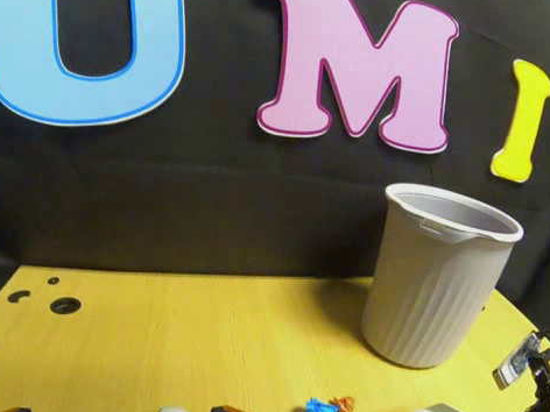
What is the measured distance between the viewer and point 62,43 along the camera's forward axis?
36.4cm

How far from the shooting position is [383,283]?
529 millimetres

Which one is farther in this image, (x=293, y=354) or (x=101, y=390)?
(x=293, y=354)

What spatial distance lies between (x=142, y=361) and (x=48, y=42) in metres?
0.482

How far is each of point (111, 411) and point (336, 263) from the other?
464 millimetres

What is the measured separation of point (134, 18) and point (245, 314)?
0.501 meters

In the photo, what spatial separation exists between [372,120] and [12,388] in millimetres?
635

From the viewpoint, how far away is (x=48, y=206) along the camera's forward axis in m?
0.466

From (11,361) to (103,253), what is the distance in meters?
0.244

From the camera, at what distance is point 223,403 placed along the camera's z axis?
0.383 m

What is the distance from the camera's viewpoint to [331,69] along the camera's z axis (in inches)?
19.25

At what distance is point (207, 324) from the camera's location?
1.713ft

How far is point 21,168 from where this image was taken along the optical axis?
1.387ft

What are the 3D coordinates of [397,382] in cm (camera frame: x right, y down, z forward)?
(20.8, 26.9, 47.6)

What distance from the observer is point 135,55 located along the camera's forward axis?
0.401 m

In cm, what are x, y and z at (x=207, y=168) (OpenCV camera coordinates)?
(-9.0, -5.9, 50.7)

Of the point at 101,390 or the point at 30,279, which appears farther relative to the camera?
the point at 30,279

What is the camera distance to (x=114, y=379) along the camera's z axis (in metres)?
0.372

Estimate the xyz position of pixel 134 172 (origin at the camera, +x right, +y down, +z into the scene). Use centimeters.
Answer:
(-18.8, -5.4, 48.1)

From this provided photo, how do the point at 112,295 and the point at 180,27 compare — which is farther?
the point at 112,295

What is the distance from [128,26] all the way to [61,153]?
0.707ft
